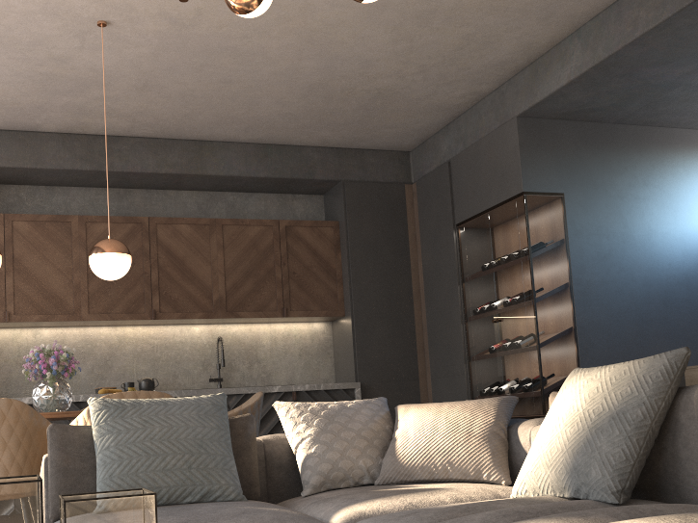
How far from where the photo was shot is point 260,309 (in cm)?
727

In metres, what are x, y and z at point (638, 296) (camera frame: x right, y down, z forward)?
(2.16, 0.26, 6.44)

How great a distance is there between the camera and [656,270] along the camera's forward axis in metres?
6.54

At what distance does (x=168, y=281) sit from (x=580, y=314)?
329 centimetres

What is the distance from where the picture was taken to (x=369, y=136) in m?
7.46

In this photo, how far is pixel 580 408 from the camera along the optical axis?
2481mm

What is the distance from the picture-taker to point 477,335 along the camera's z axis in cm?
680

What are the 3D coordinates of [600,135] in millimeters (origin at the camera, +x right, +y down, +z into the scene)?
(1888, -943, 6588)

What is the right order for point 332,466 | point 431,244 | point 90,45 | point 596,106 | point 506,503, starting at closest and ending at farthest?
point 506,503 < point 332,466 < point 90,45 < point 596,106 < point 431,244

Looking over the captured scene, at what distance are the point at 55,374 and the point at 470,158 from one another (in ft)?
12.5

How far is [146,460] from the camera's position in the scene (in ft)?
9.50

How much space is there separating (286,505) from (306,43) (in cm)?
335

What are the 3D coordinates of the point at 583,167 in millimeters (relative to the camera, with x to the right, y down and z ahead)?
(1741, -695, 6476)

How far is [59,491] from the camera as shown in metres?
2.96

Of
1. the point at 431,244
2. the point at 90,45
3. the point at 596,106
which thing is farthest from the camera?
the point at 431,244

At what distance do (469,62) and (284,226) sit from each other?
7.44 ft

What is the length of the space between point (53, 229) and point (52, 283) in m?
0.44

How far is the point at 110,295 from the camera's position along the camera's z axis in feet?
22.4

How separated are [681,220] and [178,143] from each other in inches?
160

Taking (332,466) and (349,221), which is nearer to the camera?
(332,466)

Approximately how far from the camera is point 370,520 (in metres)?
2.46

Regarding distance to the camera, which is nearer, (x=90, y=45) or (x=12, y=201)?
(x=90, y=45)

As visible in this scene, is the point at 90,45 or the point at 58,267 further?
the point at 58,267
